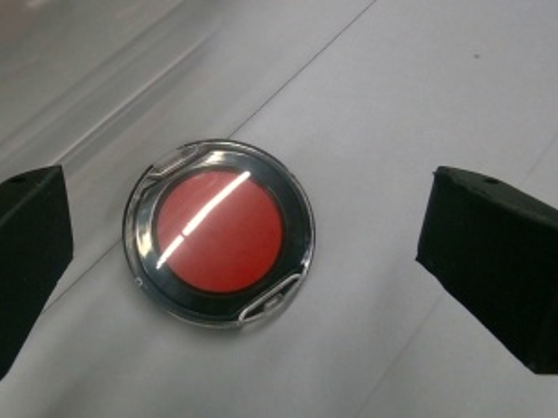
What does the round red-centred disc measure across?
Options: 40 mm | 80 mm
40 mm
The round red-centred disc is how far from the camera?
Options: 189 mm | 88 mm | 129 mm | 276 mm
129 mm
